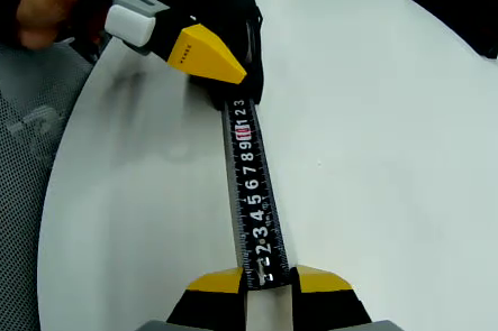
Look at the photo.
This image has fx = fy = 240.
**The black numbered blade: how wide? [millimeters]**
25 millimeters.

